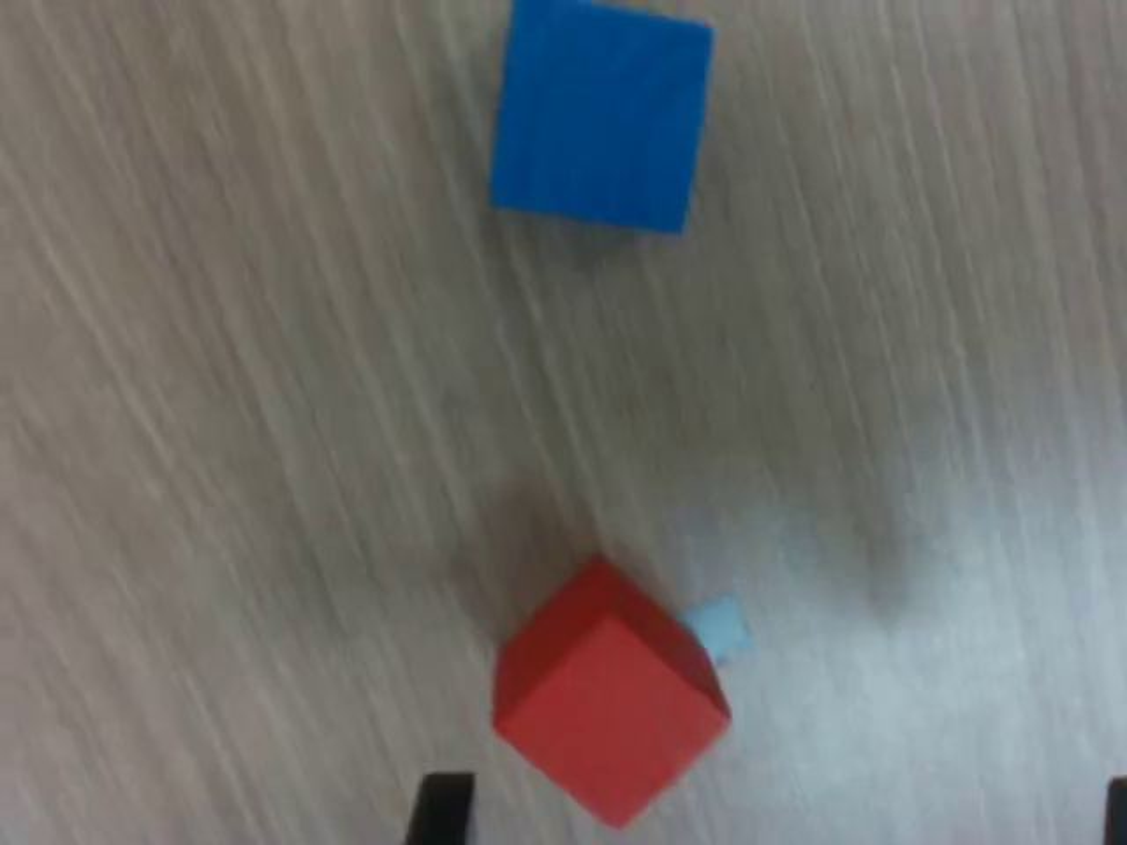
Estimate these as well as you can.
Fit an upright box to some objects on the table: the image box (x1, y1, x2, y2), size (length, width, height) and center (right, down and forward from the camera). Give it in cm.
red cube: [493, 556, 731, 827]; [2.6, 2.6, 2.6]; [0.7, 4.0, 16.8] cm

